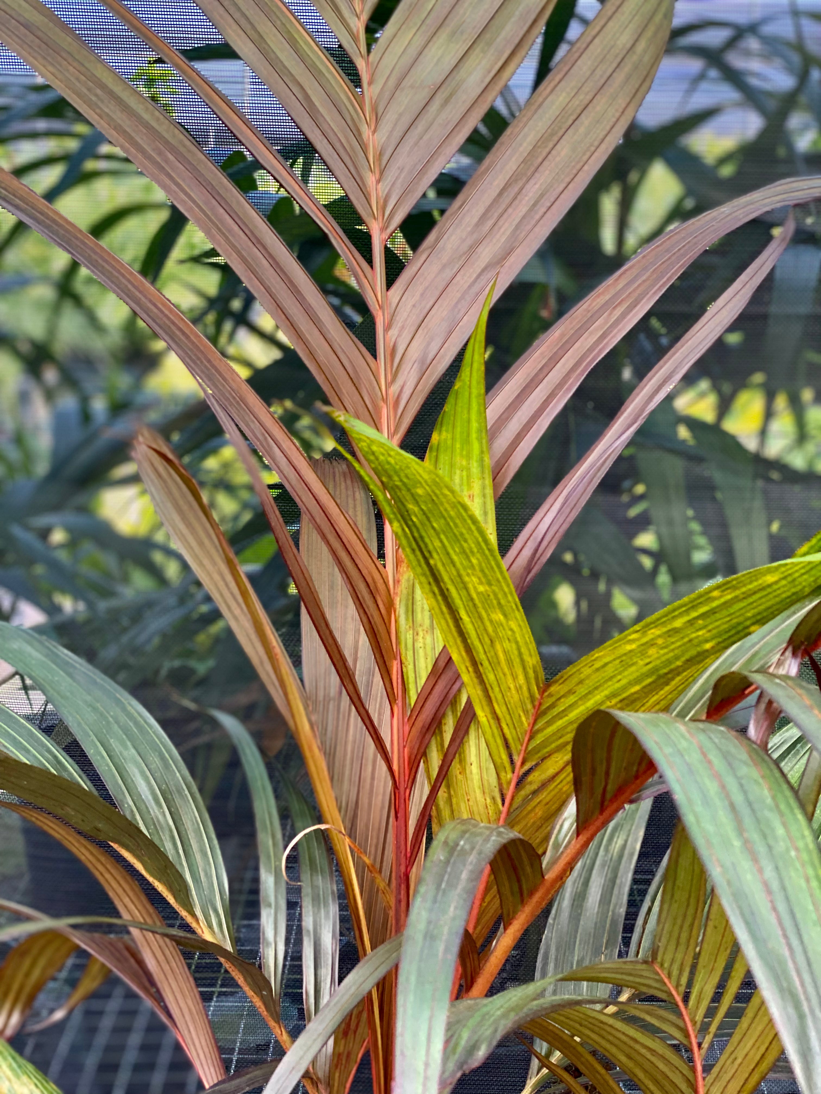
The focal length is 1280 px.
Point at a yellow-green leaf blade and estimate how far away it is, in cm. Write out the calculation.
Pixel: (461, 591)
Opposite edges: (349, 417), (520, 745)
Span in pixels = √((520 − 349)² + (745 − 417)²) = 370 px
Actual span ≈ 16.2 cm
Depth = focal length × actual span ÷ span in pixels = 1280 × 16.2 ÷ 370 = 56.0 cm
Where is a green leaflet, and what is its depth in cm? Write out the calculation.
Pixel: (414, 611)
Opposite edges: (440, 826), (488, 292)
Span in pixels = √((488 − 440)² + (826 − 292)²) = 536 px
Actual span ≈ 27.3 cm
Depth = focal length × actual span ÷ span in pixels = 1280 × 27.3 ÷ 536 = 65.2 cm
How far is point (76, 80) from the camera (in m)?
0.61
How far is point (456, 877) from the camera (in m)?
0.48
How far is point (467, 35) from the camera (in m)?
0.69
